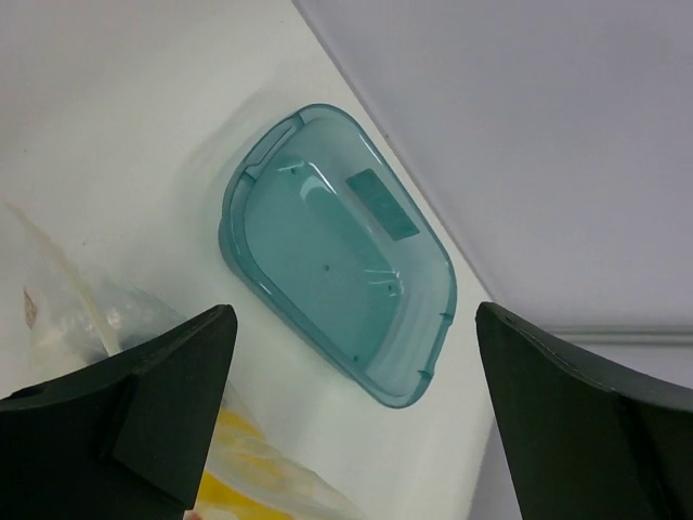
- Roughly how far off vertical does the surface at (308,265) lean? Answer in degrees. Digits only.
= 89
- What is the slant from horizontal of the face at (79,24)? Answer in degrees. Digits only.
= 0
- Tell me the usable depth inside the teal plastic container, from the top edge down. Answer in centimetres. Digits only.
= 8.1
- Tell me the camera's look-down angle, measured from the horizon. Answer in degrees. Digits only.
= 45
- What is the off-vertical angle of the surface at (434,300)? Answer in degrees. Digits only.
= 16
